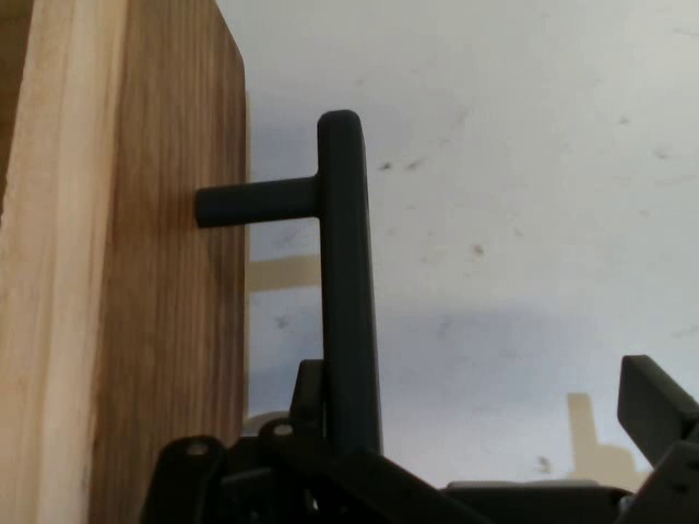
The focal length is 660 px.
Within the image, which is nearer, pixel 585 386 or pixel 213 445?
pixel 213 445

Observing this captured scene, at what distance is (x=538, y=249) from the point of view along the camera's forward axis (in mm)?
259

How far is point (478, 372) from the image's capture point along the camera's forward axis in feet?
0.809

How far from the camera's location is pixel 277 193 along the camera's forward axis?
0.677ft

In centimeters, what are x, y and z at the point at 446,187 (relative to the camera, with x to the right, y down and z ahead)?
(4.0, -3.1, 27.6)

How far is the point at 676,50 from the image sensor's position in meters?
0.278

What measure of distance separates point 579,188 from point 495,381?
85mm

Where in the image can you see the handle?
(347, 284)

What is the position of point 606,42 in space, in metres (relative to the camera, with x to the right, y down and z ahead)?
(0.110, -0.094, 0.286)

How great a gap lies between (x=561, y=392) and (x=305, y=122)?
15.9cm

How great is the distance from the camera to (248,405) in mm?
257

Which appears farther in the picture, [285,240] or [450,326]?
[285,240]

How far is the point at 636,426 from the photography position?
161 millimetres

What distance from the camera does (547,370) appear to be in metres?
0.242

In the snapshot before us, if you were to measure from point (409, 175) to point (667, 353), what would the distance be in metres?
0.120

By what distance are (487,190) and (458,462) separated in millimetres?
108

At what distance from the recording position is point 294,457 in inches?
4.67

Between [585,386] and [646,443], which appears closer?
[646,443]
